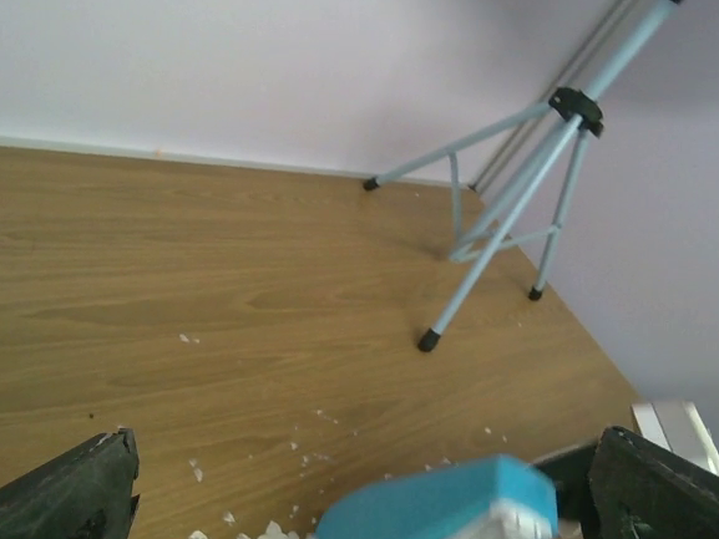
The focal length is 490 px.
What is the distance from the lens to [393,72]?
70.0 centimetres

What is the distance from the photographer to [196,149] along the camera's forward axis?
64.2 centimetres

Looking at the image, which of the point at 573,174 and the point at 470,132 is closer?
the point at 573,174

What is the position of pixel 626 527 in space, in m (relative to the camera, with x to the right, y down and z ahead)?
(0.045, 0.044, 0.081)

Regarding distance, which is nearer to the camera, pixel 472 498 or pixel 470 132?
pixel 472 498

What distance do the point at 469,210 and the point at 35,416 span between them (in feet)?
2.427

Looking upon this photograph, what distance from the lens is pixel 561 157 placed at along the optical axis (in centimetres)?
87.4

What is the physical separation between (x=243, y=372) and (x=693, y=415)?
0.342m

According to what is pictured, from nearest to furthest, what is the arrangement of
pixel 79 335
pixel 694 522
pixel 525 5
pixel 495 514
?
pixel 694 522
pixel 495 514
pixel 79 335
pixel 525 5

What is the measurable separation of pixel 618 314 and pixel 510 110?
1.327ft

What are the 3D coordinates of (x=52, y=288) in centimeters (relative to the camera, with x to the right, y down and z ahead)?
(-26.1, 1.6, 41.1)

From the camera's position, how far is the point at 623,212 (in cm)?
79.4

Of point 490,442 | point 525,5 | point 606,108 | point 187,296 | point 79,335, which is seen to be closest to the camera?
point 79,335

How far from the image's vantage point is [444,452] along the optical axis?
0.489 meters

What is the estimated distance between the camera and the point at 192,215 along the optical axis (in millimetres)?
550

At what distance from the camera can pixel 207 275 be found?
0.501 m

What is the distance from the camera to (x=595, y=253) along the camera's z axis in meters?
0.831

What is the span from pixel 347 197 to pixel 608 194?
44.0cm

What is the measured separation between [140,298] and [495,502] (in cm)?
35.2

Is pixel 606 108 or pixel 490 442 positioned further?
pixel 606 108

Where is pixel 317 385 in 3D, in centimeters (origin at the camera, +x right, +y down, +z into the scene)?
(-4.1, 11.3, 47.2)

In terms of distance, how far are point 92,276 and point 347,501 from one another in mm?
295

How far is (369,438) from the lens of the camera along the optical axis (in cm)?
45.8
